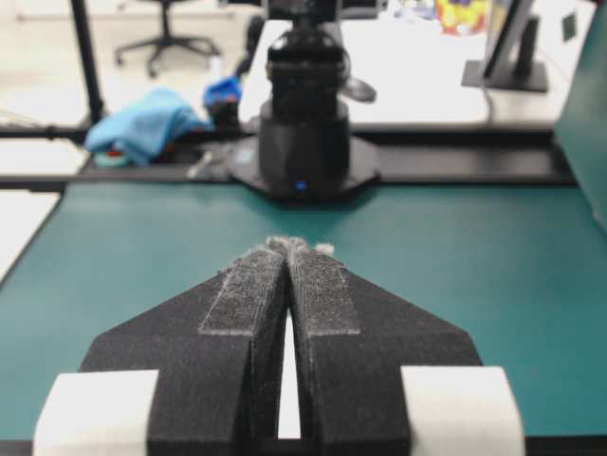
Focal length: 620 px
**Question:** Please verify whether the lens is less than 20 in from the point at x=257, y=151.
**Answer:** No.

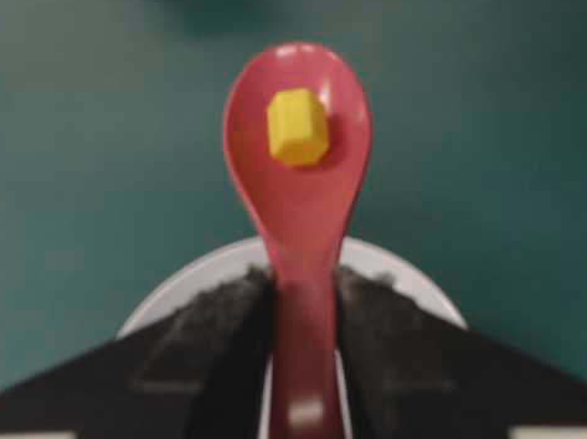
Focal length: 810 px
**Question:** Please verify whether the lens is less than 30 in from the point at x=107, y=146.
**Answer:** Yes.

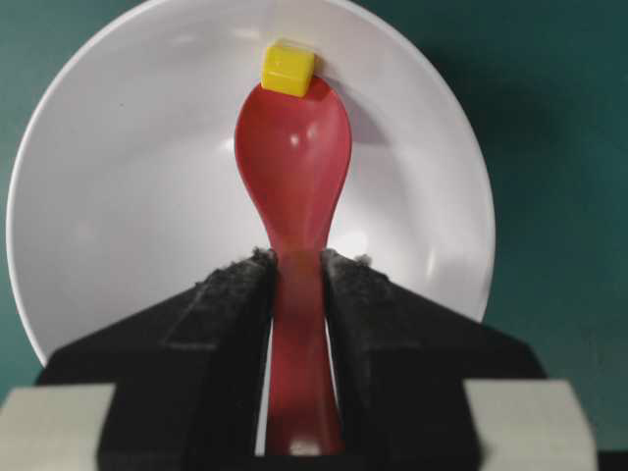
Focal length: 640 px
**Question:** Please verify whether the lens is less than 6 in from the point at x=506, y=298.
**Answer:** No.

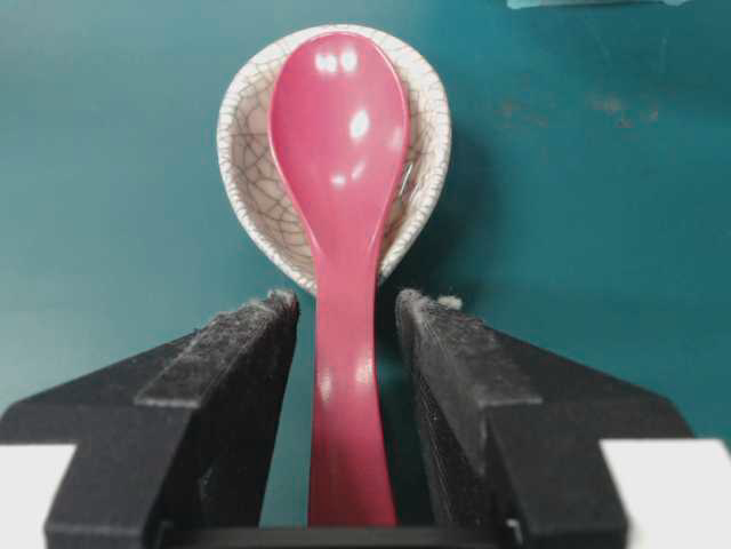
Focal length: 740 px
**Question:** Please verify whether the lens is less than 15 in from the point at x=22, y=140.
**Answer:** Yes.

